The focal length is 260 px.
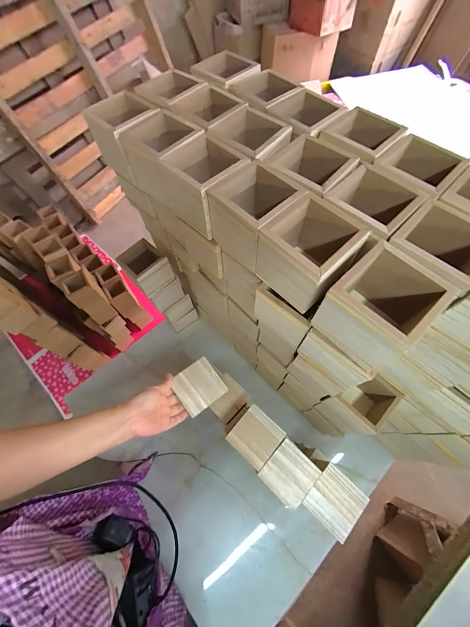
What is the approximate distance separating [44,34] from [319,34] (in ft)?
5.355

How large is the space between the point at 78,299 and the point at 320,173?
98.1cm

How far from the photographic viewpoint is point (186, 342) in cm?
91.9

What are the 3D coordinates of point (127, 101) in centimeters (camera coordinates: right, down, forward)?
(-18.3, -36.0, 43.9)

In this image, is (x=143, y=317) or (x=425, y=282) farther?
(x=143, y=317)

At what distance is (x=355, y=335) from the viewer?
281 millimetres

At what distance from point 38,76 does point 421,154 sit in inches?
83.25

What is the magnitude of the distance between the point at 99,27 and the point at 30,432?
7.840 ft

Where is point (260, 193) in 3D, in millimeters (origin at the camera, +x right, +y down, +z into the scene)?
(36, -174, 376)

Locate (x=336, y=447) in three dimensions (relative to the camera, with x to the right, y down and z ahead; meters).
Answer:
(0.314, 0.416, 0.801)

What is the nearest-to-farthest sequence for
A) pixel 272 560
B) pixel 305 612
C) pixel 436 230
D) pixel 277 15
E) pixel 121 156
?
pixel 436 230
pixel 121 156
pixel 272 560
pixel 305 612
pixel 277 15

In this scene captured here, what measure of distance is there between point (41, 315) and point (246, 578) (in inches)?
41.34

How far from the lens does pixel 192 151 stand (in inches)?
14.81

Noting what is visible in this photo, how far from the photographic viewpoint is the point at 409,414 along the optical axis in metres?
0.514

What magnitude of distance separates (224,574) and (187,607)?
0.376ft

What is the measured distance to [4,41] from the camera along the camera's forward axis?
4.372ft

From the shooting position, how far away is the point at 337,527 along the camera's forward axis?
1.545ft

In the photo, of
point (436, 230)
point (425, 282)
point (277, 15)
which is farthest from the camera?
point (277, 15)

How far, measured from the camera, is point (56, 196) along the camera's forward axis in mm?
1839

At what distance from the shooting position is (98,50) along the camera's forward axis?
66.49 inches

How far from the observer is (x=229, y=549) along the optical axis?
71.2 centimetres
